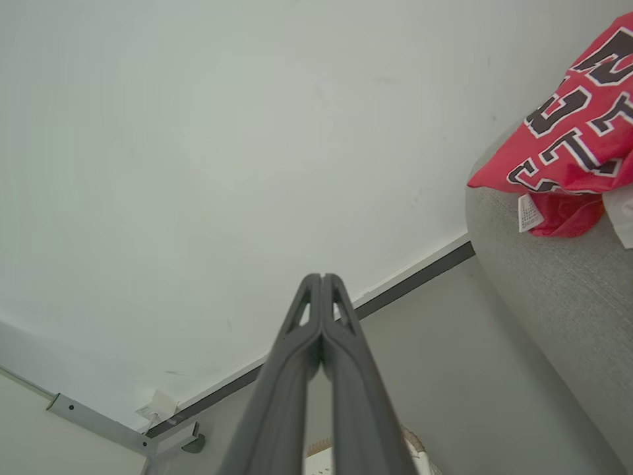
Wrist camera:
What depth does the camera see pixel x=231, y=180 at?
0.644 m
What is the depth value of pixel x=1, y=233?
0.697 m
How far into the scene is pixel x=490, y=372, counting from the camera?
0.518 m
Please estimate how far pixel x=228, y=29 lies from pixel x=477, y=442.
0.752 m
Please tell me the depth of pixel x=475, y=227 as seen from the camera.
0.394 m
